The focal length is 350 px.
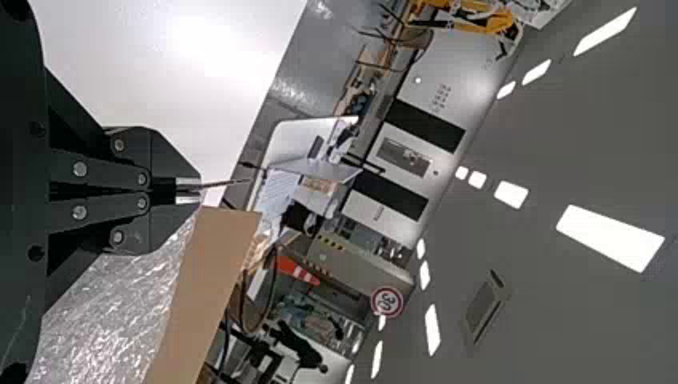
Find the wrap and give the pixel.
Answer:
[103,312]

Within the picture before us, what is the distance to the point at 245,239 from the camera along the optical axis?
0.43 meters

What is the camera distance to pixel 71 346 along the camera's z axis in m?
0.24
